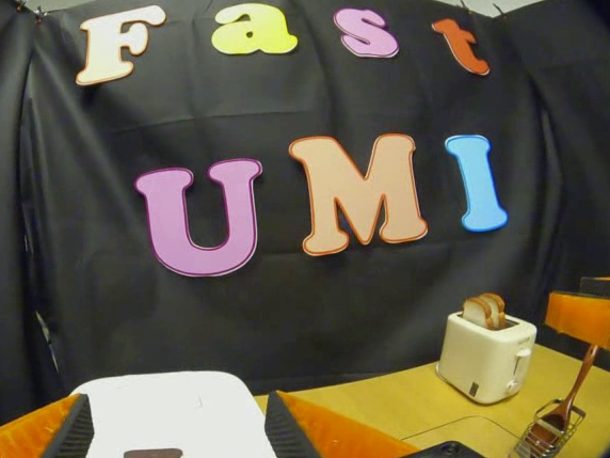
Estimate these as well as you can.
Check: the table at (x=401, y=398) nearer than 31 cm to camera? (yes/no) No.
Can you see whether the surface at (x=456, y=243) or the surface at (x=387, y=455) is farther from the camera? The surface at (x=456, y=243).
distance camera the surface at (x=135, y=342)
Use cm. 68.9 cm.
